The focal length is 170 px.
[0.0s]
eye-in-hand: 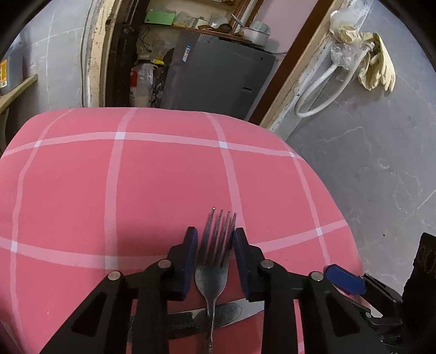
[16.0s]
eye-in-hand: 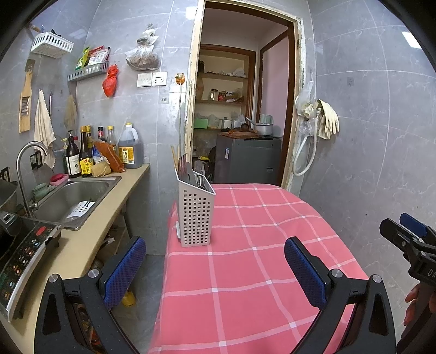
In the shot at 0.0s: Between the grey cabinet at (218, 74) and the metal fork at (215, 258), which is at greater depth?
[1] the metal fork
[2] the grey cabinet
2
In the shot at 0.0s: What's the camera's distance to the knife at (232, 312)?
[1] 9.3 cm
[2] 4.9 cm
1
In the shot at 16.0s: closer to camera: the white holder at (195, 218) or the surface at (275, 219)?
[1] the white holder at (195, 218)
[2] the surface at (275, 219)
1
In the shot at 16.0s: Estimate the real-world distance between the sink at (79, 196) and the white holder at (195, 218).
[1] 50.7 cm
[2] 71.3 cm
2
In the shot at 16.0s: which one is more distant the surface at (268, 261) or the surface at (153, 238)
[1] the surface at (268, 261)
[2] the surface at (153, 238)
2
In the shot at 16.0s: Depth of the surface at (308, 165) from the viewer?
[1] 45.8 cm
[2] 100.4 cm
2
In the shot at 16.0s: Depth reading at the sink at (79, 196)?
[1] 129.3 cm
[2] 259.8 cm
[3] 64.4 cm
3
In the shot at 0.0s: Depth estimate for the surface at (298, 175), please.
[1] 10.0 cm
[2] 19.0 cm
2
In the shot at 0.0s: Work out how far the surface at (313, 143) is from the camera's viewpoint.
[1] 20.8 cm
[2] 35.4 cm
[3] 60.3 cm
3
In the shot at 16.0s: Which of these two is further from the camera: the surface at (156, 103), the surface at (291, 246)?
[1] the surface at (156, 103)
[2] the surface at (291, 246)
1
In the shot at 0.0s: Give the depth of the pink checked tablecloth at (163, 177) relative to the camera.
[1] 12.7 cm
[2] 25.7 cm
1
